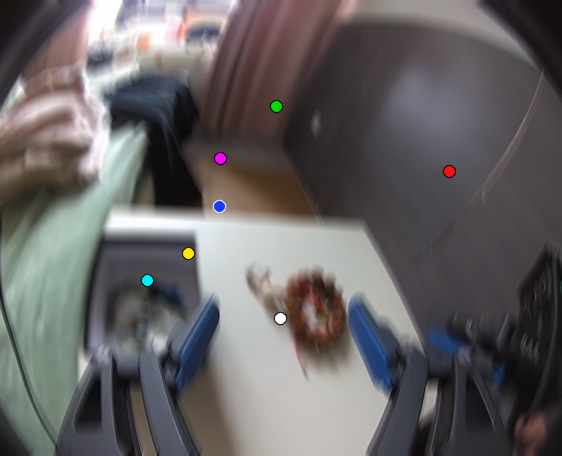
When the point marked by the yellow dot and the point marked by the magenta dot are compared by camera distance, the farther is the point marked by the magenta dot.
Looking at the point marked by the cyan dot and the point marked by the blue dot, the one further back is the point marked by the blue dot.
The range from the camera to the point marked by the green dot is 1321 millimetres.
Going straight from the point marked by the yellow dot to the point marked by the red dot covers 715 millimetres.
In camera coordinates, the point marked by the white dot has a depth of 235 millimetres.
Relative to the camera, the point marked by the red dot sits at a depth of 494 millimetres.
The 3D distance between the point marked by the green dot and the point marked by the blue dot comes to 918 millimetres.
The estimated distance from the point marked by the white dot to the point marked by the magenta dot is 1246 millimetres.
